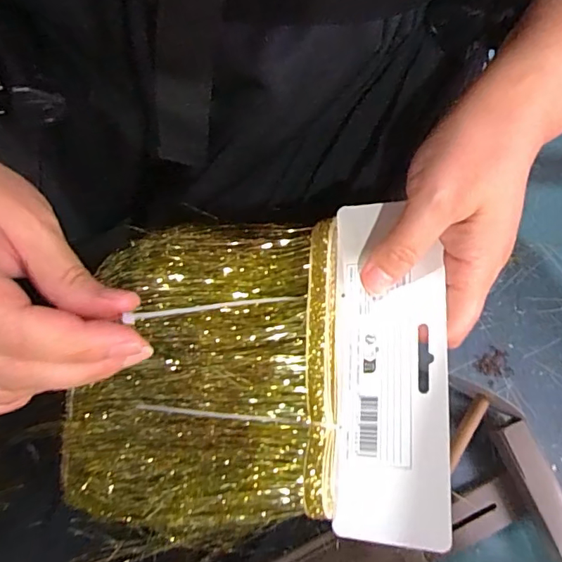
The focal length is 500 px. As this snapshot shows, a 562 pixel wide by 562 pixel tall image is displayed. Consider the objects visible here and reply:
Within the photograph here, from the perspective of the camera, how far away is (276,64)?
0.263 m

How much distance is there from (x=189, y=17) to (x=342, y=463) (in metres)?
0.232

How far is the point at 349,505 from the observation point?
23.5 centimetres

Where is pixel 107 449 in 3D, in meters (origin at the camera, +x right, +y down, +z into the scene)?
(-0.099, 0.097, 0.287)

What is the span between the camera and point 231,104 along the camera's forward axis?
0.283m

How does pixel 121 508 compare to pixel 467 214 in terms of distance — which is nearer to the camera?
pixel 467 214

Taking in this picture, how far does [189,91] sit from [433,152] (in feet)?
0.459

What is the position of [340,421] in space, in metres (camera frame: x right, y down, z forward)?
(0.029, 0.070, 0.248)

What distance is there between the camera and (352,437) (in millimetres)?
243

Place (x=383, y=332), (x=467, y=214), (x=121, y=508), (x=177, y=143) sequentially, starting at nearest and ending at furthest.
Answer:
(x=467, y=214), (x=383, y=332), (x=121, y=508), (x=177, y=143)

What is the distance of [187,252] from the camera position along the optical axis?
29.4 centimetres

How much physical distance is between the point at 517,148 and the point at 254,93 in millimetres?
136

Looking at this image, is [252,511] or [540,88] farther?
[252,511]

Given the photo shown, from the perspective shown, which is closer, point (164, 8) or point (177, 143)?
point (164, 8)

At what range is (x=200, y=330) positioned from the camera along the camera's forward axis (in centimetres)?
27.4

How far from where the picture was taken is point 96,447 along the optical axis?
11.51 inches

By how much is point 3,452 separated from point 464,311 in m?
0.737

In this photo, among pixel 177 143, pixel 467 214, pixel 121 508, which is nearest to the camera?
pixel 467 214

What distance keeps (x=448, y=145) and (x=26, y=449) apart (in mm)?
797

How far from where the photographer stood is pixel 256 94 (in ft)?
0.897

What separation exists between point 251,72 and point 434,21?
10.9 centimetres

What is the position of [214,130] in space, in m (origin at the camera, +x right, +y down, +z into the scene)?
(-0.039, -0.089, 0.302)

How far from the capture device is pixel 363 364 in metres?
0.251
